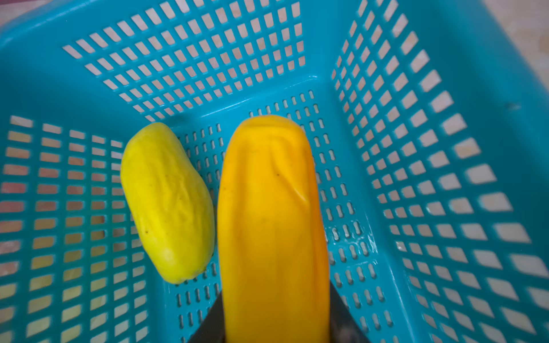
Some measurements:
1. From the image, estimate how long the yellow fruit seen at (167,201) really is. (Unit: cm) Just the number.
11.5
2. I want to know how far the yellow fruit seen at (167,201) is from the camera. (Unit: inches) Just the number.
5.4
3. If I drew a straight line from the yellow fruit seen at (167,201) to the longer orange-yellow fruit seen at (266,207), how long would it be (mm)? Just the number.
108
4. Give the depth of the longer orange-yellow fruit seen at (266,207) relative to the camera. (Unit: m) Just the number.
0.060
